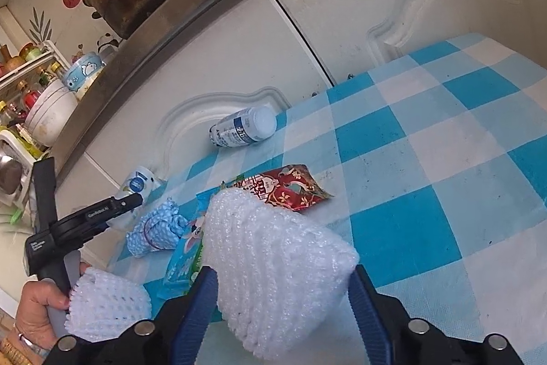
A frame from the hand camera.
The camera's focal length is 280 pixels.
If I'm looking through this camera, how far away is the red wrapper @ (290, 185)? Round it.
21 cm

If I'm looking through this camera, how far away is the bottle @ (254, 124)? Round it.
30 cm

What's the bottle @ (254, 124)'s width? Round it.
4 cm

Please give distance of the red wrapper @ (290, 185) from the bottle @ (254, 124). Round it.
13 cm

